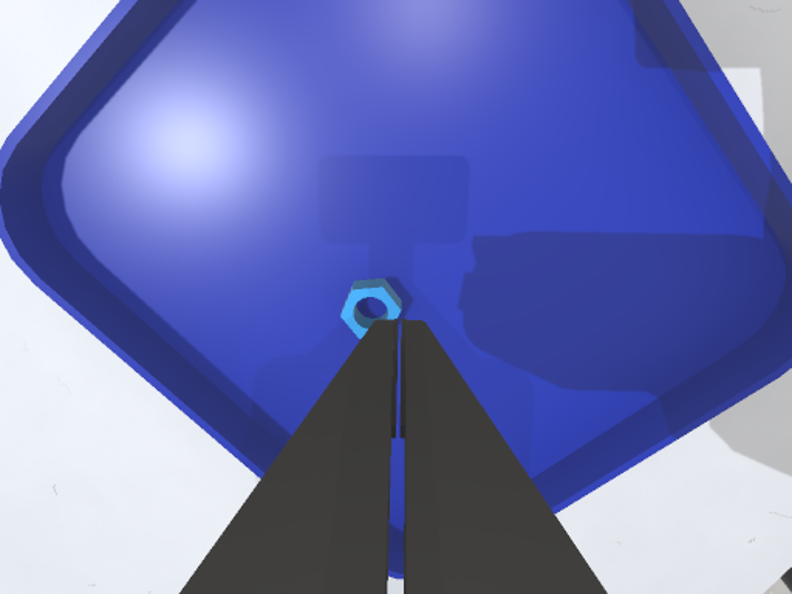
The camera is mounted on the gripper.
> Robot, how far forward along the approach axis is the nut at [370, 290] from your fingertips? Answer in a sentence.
It's 0.052 m.
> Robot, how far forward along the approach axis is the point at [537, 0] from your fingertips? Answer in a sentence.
It's 0.085 m.
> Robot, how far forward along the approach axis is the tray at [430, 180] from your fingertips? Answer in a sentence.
It's 0.071 m.
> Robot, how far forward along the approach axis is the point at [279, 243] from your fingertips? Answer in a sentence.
It's 0.065 m.
